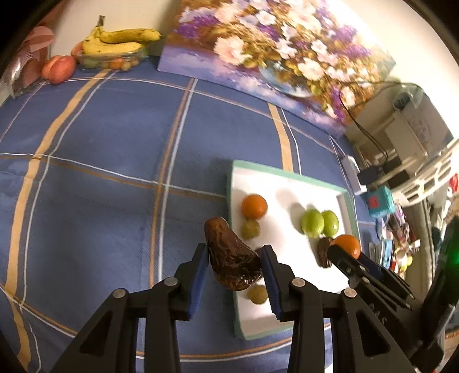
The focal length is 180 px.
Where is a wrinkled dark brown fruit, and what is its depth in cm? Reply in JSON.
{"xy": [236, 266], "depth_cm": 10.4}
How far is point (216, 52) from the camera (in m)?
0.28
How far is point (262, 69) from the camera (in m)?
0.32
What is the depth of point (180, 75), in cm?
31.0
